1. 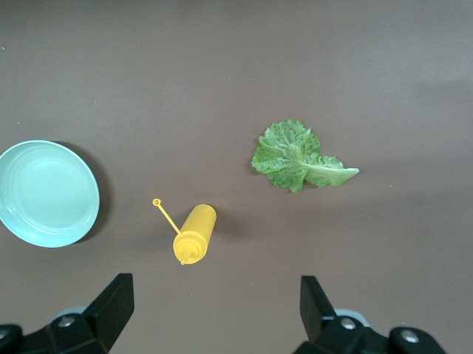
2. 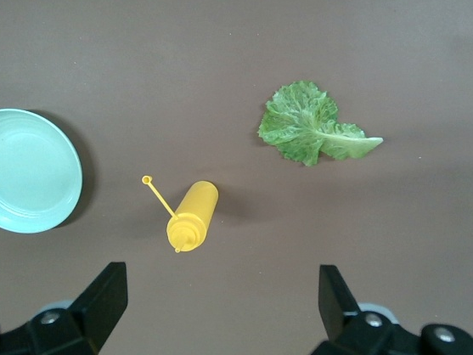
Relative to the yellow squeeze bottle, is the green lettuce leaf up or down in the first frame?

up

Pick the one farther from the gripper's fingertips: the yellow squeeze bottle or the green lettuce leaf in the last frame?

the green lettuce leaf

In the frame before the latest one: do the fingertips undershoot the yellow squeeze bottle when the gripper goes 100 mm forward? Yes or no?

yes

